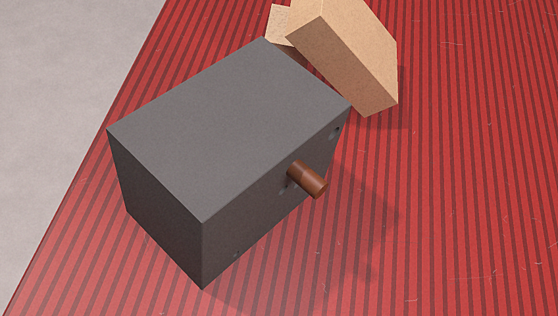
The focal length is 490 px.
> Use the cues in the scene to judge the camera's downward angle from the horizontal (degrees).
54 deg
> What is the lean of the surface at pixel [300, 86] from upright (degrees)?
90 deg
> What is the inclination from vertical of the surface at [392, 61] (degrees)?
48 deg
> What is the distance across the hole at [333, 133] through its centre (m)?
0.010 meters
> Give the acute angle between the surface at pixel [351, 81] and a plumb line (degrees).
0 deg
